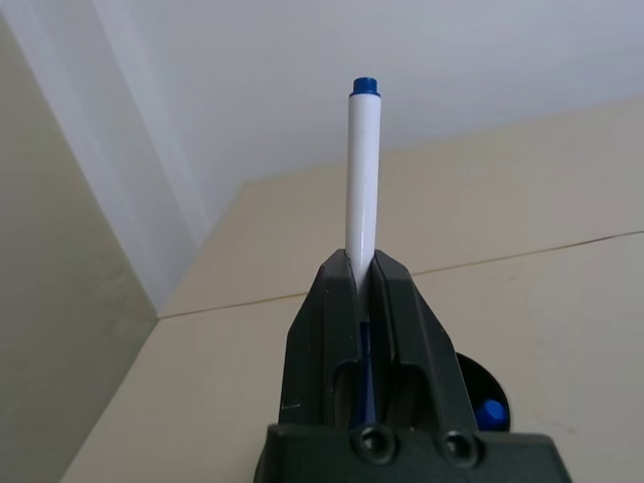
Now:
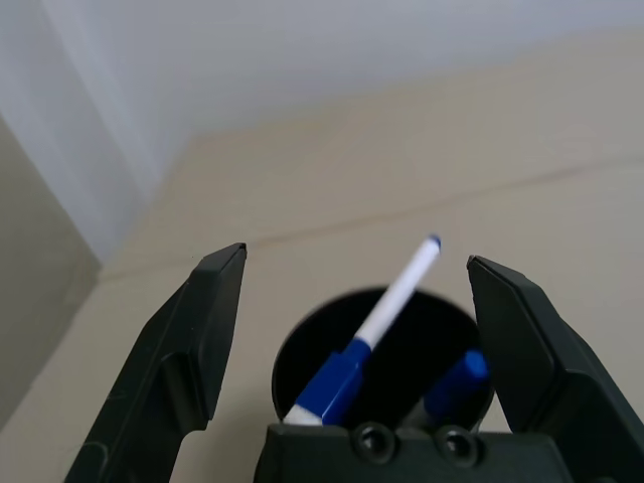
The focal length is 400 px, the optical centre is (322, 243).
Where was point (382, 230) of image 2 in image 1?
[423, 283]
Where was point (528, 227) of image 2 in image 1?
[563, 287]
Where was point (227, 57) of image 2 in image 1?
[281, 114]
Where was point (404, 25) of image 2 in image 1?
[445, 87]
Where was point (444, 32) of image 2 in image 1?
[483, 94]
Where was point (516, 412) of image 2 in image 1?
on the gripper
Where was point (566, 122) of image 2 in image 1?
[602, 184]
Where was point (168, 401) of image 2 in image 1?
on the gripper
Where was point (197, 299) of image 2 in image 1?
on the gripper
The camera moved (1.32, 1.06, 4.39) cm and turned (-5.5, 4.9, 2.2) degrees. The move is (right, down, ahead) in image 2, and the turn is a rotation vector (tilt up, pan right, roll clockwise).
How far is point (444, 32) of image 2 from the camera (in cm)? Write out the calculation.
Match in image 1: (483, 94)
Lens distortion: small
With the camera's turn undone = (483, 94) rotated by (5.5, -4.9, -2.2) degrees = (444, 48)
Disparity in y = 48 - 32 = 16 px
Pixels from centre = 48 - 243 = -195 px
Depth = (focal length * move down - pixels from centre * move ahead) / disparity = (400 * 1.06 - (-195) * 4.39) / 16 = (424 - (-856.05)) / 16 = 1280.05 / 16 = 80.0 cm
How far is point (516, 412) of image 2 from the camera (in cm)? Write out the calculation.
Match in image 1: it moves with the camera, so can't triangulate
Estimated depth: about 9.2 cm
